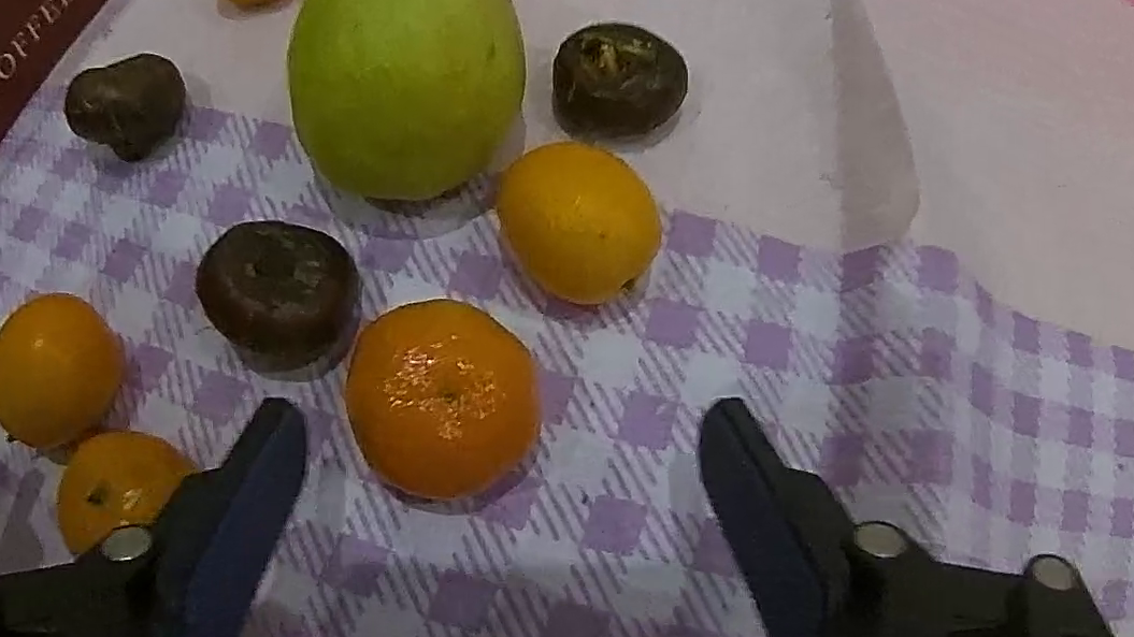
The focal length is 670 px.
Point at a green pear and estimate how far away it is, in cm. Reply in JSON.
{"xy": [408, 51], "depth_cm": 13.6}
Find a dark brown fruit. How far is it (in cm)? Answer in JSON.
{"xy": [617, 75], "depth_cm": 17.9}
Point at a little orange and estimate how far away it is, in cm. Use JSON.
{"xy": [439, 380], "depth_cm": 12.5}
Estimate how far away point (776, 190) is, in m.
0.180
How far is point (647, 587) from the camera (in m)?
0.130
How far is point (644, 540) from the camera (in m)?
0.136
